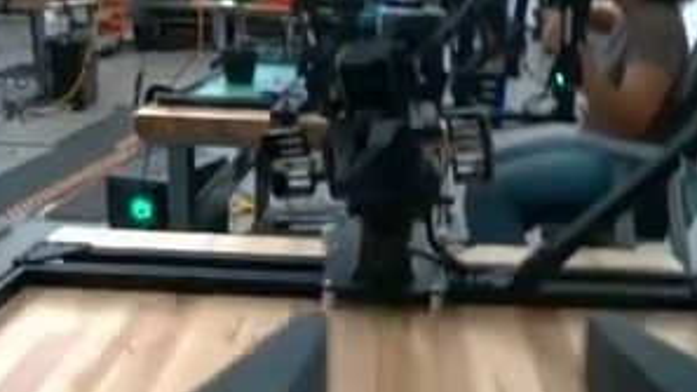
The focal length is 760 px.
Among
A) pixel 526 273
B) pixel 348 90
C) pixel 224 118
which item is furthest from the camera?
pixel 224 118

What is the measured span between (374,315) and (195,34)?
4.90 meters

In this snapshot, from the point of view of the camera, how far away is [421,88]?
0.70 metres

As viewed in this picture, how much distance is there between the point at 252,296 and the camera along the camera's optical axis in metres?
0.79

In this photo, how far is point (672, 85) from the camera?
184.2 centimetres

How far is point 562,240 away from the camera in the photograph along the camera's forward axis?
775 mm

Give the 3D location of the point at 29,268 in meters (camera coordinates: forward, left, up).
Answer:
(0.804, 0.326, -0.075)

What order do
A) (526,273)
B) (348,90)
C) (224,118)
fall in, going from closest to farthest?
(348,90)
(526,273)
(224,118)

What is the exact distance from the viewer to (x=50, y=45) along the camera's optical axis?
5604 mm

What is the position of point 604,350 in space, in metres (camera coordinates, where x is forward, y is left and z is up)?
(0.095, -0.033, -0.020)

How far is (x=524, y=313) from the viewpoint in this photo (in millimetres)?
760

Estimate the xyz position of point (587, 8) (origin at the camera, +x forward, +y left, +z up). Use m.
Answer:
(1.931, -0.620, 0.484)

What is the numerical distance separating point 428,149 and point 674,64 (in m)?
1.36

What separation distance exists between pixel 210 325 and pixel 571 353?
0.34 metres

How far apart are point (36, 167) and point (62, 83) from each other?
1.41 metres

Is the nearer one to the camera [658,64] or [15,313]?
[15,313]

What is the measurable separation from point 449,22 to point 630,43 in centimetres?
130.8

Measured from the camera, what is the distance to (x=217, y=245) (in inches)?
35.93

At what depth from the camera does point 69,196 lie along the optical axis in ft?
12.79

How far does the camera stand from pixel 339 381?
0.63 meters

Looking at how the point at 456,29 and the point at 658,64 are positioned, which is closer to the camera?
the point at 456,29

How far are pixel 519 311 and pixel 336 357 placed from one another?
0.695 ft

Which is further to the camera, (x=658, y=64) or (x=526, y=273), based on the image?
(x=658, y=64)
